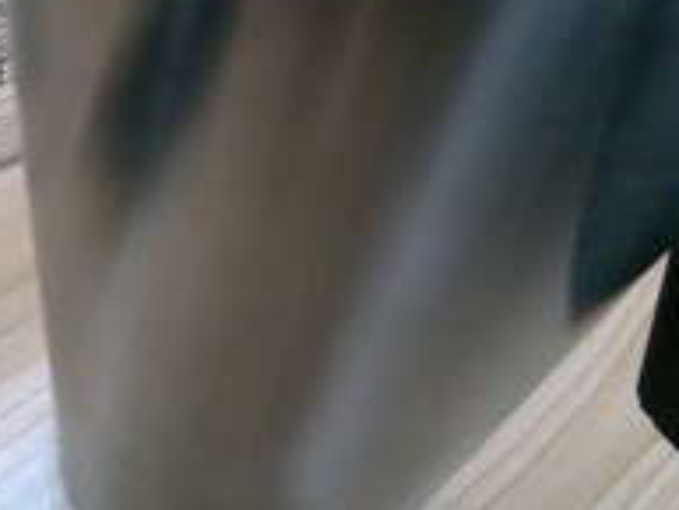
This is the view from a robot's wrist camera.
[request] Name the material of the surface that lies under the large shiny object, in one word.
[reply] Wood
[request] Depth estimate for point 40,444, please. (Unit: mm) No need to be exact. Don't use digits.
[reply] one hundred seventy-six millimetres
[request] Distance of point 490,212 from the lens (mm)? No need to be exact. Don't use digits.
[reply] seventy-one millimetres
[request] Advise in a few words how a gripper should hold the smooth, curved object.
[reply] Grip its sides gently but firmly.
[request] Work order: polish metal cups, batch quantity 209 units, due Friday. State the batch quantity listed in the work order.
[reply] The batch quantity is 209 units.
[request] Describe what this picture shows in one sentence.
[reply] A blurry close-up shows a large, shiny, metallic-looking object with dark reflections on a pale wood-grain surface, with a black object at the right edge.
